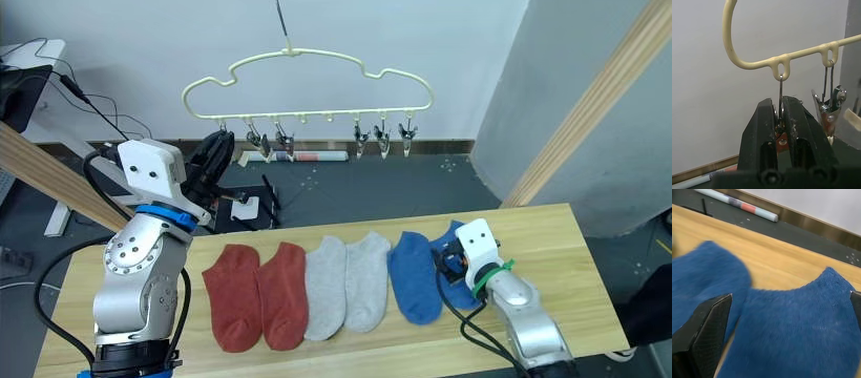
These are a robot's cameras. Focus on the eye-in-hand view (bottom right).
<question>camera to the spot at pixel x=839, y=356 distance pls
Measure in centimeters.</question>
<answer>About 11.3 centimeters.</answer>
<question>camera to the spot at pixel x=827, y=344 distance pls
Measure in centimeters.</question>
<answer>About 11.8 centimeters.</answer>
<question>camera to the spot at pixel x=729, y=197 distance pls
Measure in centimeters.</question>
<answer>About 96.2 centimeters.</answer>
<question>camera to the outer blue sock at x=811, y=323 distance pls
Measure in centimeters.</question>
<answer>About 12.7 centimeters.</answer>
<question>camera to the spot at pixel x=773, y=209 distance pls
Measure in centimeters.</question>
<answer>About 93.3 centimeters.</answer>
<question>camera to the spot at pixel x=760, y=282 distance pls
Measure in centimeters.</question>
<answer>About 15.0 centimeters.</answer>
